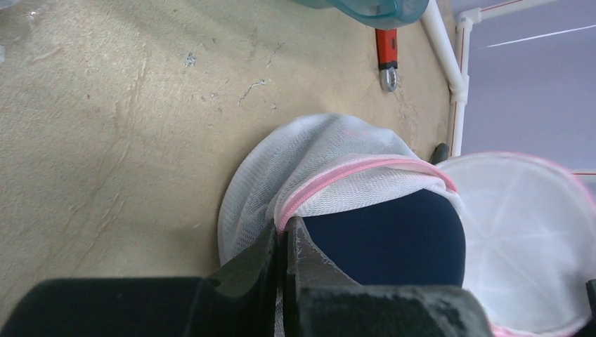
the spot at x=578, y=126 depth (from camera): 64 cm
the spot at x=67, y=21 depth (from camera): 12 cm
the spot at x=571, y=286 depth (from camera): 22 cm
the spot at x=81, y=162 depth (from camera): 13 cm
